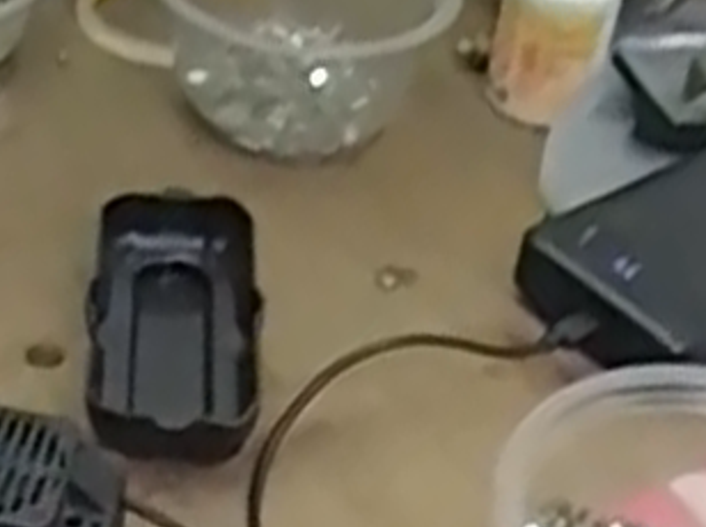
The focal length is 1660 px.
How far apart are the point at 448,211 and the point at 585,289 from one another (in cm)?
7.1

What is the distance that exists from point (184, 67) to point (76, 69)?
4.3 centimetres

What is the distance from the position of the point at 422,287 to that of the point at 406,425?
7.3 cm

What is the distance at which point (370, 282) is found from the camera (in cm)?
57.3

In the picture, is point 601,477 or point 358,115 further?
point 358,115

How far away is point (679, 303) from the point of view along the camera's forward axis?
0.562 meters

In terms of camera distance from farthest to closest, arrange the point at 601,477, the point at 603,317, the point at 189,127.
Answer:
1. the point at 189,127
2. the point at 603,317
3. the point at 601,477

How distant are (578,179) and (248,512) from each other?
7.79 inches

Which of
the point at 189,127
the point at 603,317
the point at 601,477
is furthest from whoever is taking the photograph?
the point at 189,127

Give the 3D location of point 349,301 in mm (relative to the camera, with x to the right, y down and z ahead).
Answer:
(-1, 13, 561)

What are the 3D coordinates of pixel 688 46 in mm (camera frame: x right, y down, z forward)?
(137, -89, 690)

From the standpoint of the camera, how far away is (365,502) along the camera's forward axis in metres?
0.494

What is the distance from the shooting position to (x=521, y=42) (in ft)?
2.091

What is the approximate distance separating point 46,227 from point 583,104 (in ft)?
0.730

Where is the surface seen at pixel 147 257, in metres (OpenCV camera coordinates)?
(-0.069, -0.002, 0.554)

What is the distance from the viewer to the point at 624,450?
0.500 meters

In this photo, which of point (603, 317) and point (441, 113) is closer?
point (603, 317)

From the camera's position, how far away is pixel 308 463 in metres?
0.502

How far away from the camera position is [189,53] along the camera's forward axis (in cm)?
63.1

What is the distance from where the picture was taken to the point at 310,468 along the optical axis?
0.501 m

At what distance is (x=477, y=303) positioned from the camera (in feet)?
1.904

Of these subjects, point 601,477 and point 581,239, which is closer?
point 601,477

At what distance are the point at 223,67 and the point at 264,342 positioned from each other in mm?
148
